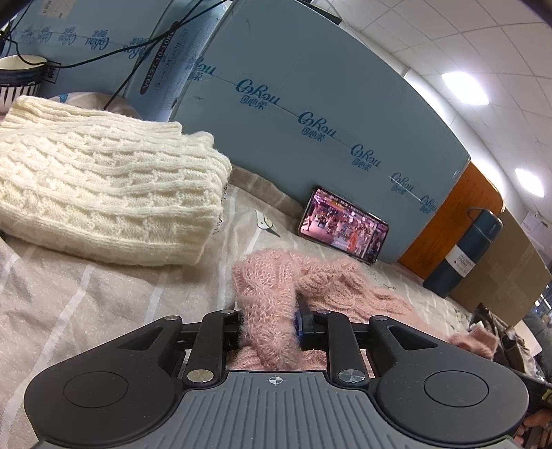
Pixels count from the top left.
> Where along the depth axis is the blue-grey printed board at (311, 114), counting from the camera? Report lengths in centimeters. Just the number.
30.5
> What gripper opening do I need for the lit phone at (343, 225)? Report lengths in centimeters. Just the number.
7.3
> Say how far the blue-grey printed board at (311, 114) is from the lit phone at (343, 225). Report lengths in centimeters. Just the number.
17.0
